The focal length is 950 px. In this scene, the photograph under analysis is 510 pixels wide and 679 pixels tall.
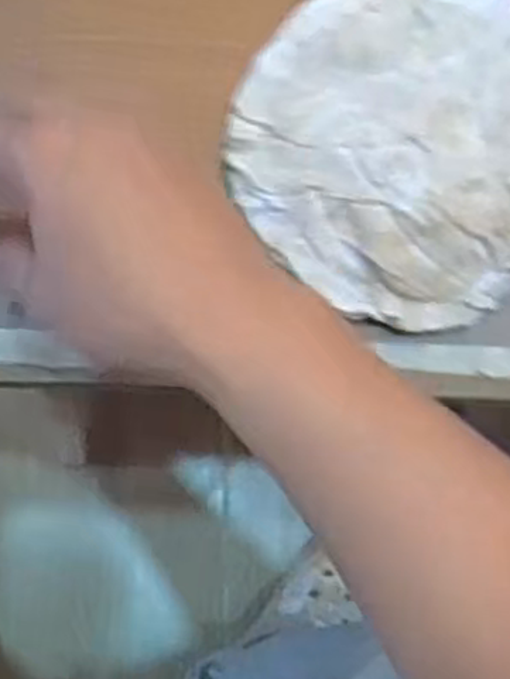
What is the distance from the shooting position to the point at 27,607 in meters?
0.75

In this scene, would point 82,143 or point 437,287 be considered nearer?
point 82,143

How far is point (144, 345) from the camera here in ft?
1.09

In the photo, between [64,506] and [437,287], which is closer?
[437,287]

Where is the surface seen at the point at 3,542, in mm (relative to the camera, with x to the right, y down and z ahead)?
(-208, 167, 755)

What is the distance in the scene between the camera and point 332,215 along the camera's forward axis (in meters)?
0.47

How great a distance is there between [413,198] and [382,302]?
0.05m

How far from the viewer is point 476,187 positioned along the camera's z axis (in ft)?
1.55

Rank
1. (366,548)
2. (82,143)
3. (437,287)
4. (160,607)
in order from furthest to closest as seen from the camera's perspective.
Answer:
(160,607)
(437,287)
(82,143)
(366,548)

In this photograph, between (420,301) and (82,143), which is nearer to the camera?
(82,143)

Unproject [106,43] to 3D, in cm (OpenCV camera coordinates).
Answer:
(-8.1, -15.8, 53.1)

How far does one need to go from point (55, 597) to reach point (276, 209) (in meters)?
0.43

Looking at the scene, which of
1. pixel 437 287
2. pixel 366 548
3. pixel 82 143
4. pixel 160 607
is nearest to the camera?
pixel 366 548

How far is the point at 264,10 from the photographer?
0.56 metres

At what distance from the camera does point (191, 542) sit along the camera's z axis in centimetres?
78.8

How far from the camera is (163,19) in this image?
0.54m

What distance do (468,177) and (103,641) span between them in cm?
48.0

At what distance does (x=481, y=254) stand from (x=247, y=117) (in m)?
0.13

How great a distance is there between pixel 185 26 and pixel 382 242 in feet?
0.58

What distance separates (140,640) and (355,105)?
46.9 cm

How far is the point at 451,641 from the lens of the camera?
11.49 inches

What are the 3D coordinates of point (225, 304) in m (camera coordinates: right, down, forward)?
(-0.010, -0.011, 0.325)

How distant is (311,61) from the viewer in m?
0.49
